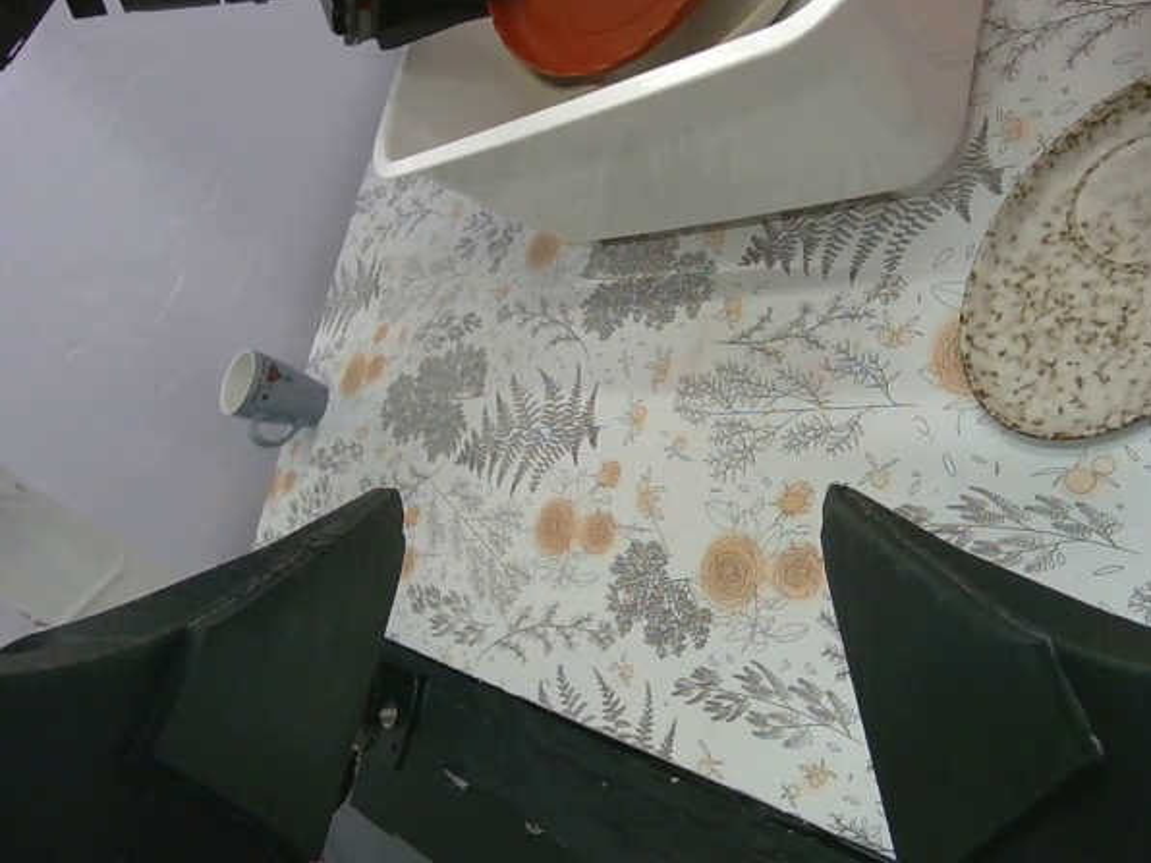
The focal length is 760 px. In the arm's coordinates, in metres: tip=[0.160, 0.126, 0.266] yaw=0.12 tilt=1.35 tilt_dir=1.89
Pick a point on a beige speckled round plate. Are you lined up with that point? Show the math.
Beige speckled round plate: pixel (1101, 294)
Where the gripper would land, going straight down: (1004, 626)
Offset right in the image ≈ 0.068 m
Offset up in the image ≈ 0.137 m
Image right, in the arm's axes = (cos(yaw), sin(yaw)) = (cos(0.12), sin(0.12)) = (0.993, 0.120)
Image up, in the arm's axes = (-sin(yaw), cos(yaw)) = (-0.120, 0.993)
Move = offset right × image right + offset up × image up = 0.068 × (0.993, 0.120) + 0.137 × (-0.120, 0.993) = (0.051, 0.144) m
New position = tip + move = (0.160, 0.126) + (0.051, 0.144) = (0.211, 0.270) m
Length of the move = √(0.051² + 0.144²) = 0.153 m
Lined up (within 0.02 m)? 0.153 ≥ 0.02, so no
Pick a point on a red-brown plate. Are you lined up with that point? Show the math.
Red-brown plate: pixel (589, 2)
Where the gripper would land, going straight down: (1004, 626)
Offset right in the image ≈ -0.114 m
Offset up in the image ≈ 0.332 m
Image right, in the arm's axes = (cos(yaw), sin(yaw)) = (cos(0.12), sin(0.12)) = (0.993, 0.120)
Image up, in the arm's axes = (-sin(yaw), cos(yaw)) = (-0.120, 0.993)
Move = offset right × image right + offset up × image up = -0.114 × (0.993, 0.120) + 0.332 × (-0.120, 0.993) = (-0.153, 0.316) m
New position = tip + move = (0.160, 0.126) + (-0.153, 0.316) = (0.007, 0.442) m
Length of the move = √((-0.153)² + 0.316²) = 0.351 m
Lined up (within 0.02 m)? 0.351 ≥ 0.02, so no
